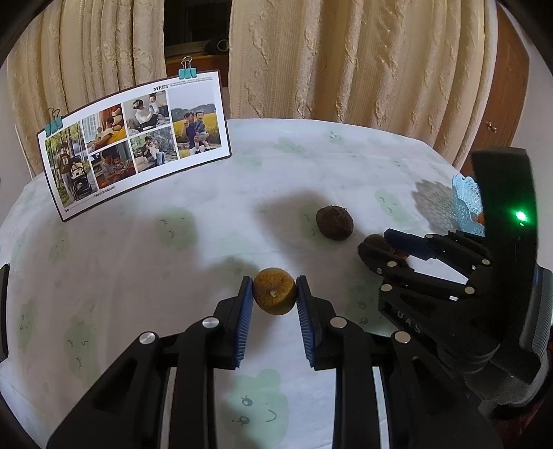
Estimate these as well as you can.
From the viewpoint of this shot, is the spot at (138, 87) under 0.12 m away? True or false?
False.
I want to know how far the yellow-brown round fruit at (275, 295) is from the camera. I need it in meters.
The yellow-brown round fruit at (275, 295) sits about 0.108 m away.
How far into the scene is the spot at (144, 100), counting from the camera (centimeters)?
Roughly 20.8 cm from the viewpoint.
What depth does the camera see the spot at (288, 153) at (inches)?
It's roughly 13.2 in from the lens.
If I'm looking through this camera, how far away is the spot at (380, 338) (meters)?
0.068 m or so.
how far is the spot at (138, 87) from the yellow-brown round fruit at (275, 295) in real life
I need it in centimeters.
Just about 30.1 cm.
